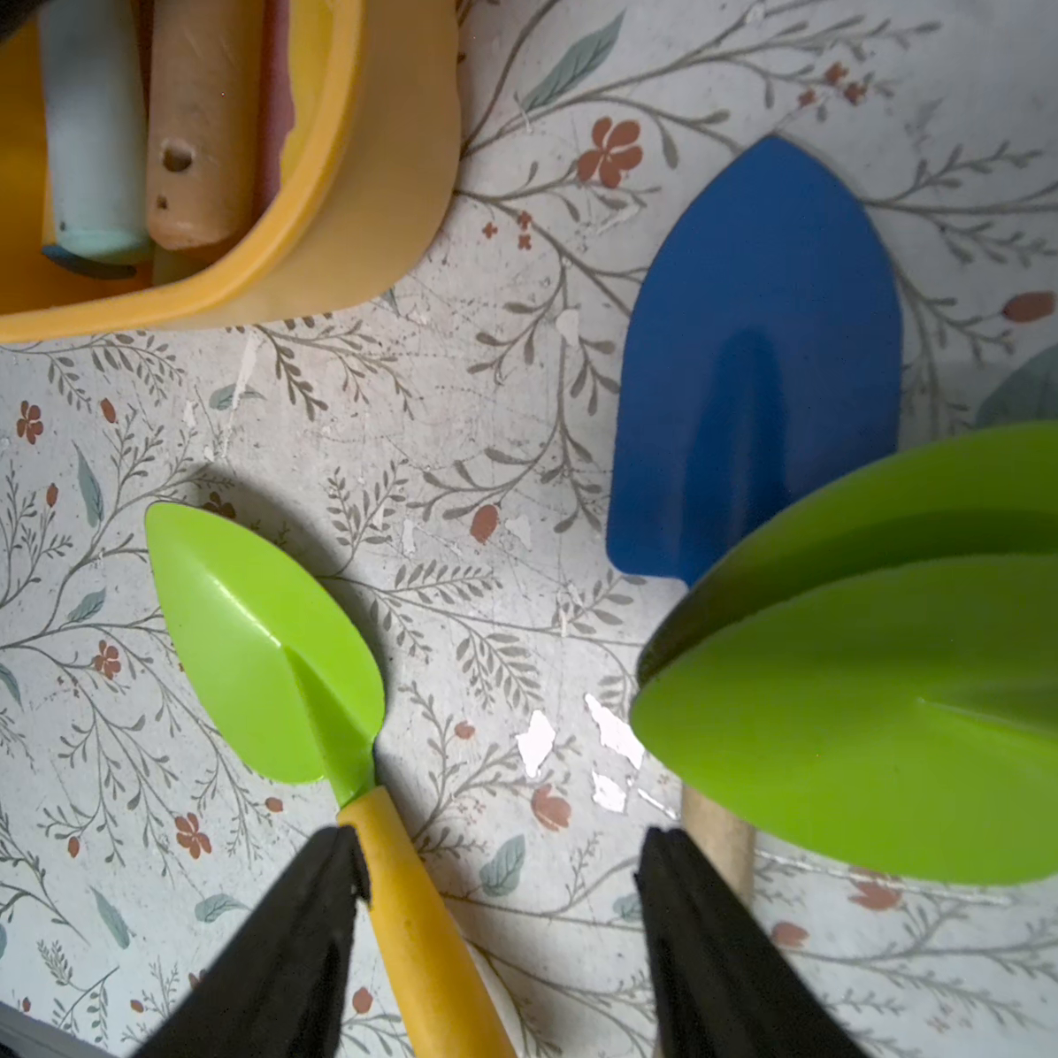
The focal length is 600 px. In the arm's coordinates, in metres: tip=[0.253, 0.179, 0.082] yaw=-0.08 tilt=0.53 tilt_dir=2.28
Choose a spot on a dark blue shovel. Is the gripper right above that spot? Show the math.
Dark blue shovel: at (756, 349)
Spot straight below the gripper: (612, 689)
Error right in the picture ≈ 0.032 m
Error up in the picture ≈ 0.083 m
Picture right, in the arm's axes = (cos(yaw), sin(yaw)) = (cos(-0.08), sin(-0.08)) = (0.997, -0.080)
Picture up, in the arm's axes = (-sin(yaw), cos(yaw)) = (0.080, 0.997)
Move = error right * picture right + error up * picture up = 0.032 * (0.997, -0.080) + 0.083 * (0.080, 0.997) = (0.039, 0.080) m
New position = tip + move = (0.253, 0.179) + (0.039, 0.080) = (0.292, 0.259) m
Length of the move = sqrt(0.039^2 + 0.080^2) = 0.089 m
Lined up (within 0.02 m)? 0.089 >= 0.02, so no
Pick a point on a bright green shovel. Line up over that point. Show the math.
Bright green shovel: at (271, 642)
Spot straight below the gripper: (612, 689)
Error right in the picture ≈ -0.116 m
Error up in the picture ≈ 0.000 m
Picture right, in the arm's axes = (cos(yaw), sin(yaw)) = (cos(-0.08), sin(-0.08)) = (0.997, -0.080)
Picture up, in the arm's axes = (-sin(yaw), cos(yaw)) = (0.080, 0.997)
Move = error right * picture right + error up * picture up = -0.116 * (0.997, -0.080) + 0.000 * (0.080, 0.997) = (-0.116, 0.009) m
New position = tip + move = (0.253, 0.179) + (-0.116, 0.009) = (0.137, 0.188) m
Length of the move = sqrt((-0.116)^2 + 0.009^2) = 0.116 m
Lined up before the move (within 0.02 m)? 0.116 >= 0.02, so no
